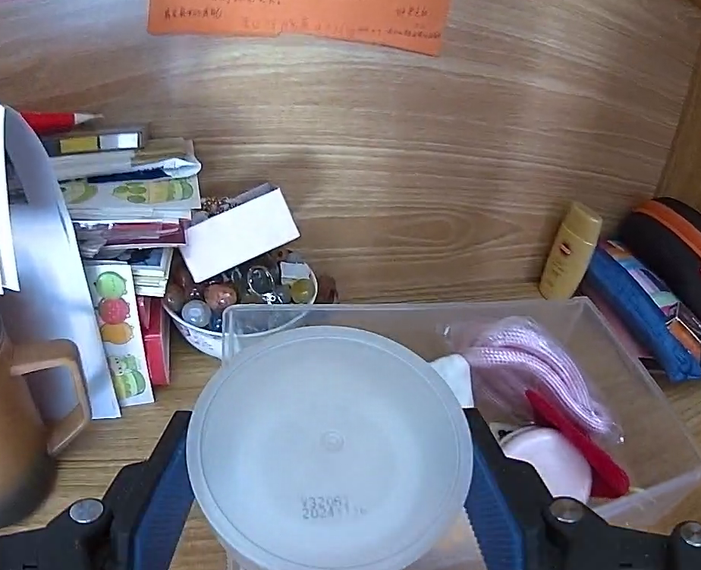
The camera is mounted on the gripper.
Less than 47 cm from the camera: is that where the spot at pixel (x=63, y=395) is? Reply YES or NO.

YES

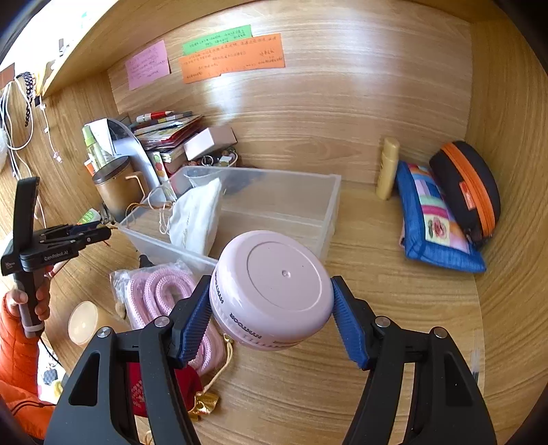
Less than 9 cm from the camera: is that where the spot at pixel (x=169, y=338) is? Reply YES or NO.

YES

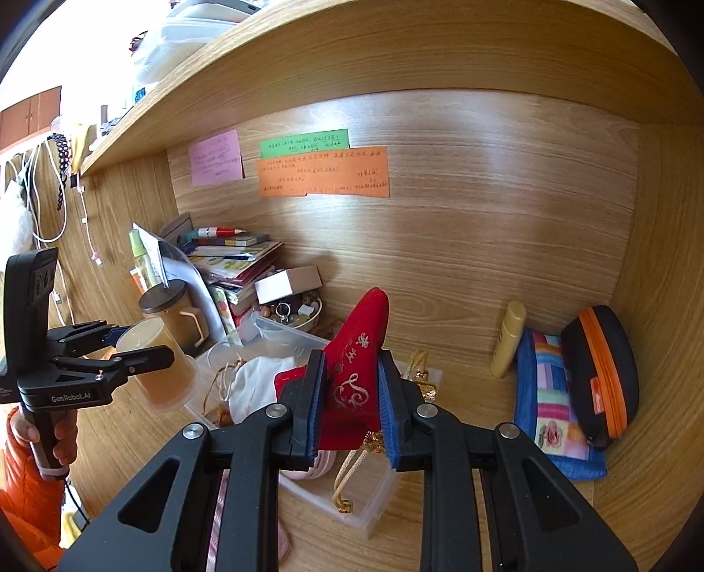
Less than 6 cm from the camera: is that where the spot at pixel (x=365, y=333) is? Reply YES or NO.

NO

